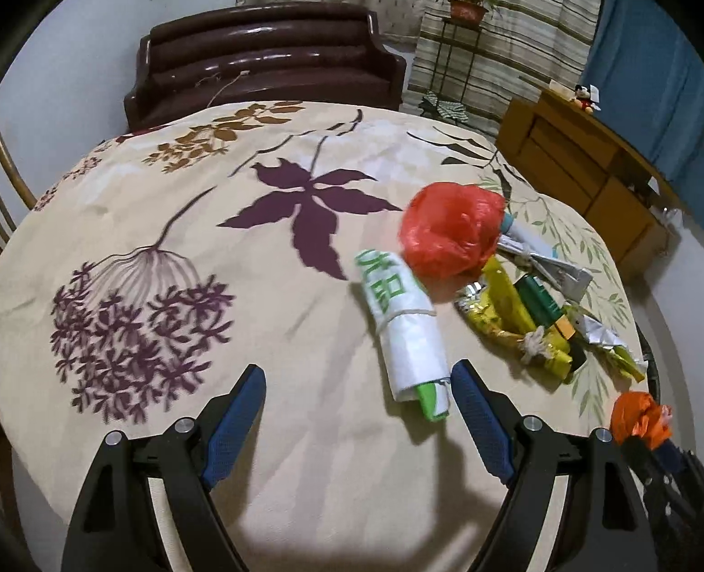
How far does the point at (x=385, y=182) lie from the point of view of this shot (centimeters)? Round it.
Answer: 22 cm or so.
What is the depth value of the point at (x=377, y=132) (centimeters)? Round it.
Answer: The depth is 33 cm.
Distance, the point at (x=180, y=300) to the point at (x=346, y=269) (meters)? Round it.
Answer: Looks like 0.10 m.
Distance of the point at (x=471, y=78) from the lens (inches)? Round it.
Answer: Maybe 63 in.
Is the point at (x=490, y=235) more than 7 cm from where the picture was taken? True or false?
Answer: True
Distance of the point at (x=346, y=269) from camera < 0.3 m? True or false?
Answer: True
